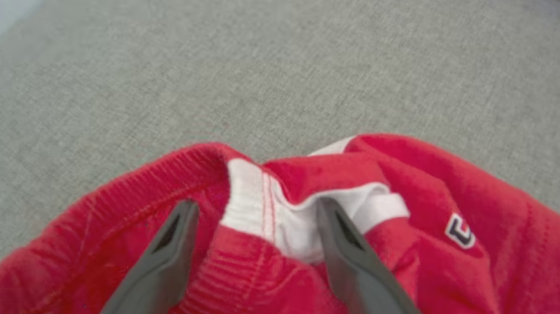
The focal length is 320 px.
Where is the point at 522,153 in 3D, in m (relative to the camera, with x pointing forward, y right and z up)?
(0.150, 0.108, 0.002)

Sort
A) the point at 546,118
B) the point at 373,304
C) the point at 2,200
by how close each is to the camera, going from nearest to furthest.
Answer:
1. the point at 373,304
2. the point at 2,200
3. the point at 546,118

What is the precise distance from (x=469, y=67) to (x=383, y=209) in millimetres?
114

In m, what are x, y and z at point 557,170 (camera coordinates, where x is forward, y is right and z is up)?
(0.149, 0.123, -0.006)

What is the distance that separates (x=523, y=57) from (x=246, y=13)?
0.493ft

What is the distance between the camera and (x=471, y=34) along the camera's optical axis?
18.0cm

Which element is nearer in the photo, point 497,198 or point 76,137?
point 497,198

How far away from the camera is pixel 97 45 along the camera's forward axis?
17.2 cm

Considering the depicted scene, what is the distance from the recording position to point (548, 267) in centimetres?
10.1

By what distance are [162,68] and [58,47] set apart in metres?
0.072

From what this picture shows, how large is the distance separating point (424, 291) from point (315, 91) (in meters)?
0.096

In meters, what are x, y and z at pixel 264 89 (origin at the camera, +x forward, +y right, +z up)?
(0.156, -0.008, 0.033)

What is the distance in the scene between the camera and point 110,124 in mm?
146

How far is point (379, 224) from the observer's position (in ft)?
0.316

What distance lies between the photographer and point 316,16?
179 millimetres

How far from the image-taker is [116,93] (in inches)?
6.10

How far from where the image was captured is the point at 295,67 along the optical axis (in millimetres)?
162

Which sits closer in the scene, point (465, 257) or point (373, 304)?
point (373, 304)

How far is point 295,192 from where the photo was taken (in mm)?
102

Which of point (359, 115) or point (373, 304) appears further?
point (359, 115)

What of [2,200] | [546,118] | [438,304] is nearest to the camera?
[438,304]

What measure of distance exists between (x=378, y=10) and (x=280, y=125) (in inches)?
3.72

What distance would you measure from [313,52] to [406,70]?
0.047 meters
